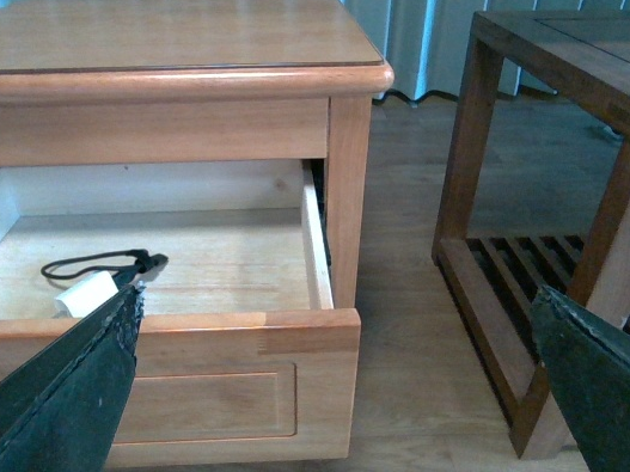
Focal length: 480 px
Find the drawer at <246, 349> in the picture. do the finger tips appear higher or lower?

higher

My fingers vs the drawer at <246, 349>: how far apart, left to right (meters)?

left by 0.034m

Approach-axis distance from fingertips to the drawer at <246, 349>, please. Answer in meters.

roughly 0.128m

